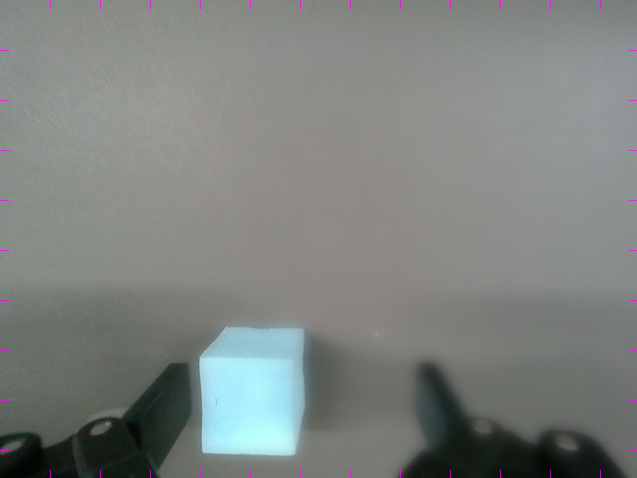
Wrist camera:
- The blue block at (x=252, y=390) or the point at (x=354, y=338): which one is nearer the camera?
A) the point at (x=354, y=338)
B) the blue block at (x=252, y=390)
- B
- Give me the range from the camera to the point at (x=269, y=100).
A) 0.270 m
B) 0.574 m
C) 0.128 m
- A
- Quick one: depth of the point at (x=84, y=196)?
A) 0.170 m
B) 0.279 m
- B
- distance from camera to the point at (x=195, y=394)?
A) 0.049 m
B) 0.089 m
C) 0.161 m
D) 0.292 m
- D
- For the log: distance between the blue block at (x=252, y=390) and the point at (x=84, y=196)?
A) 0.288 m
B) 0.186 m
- B
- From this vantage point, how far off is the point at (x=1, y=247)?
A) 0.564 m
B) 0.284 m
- B
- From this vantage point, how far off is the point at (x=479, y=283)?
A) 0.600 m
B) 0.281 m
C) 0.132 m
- B
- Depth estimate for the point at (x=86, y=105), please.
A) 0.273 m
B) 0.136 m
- A
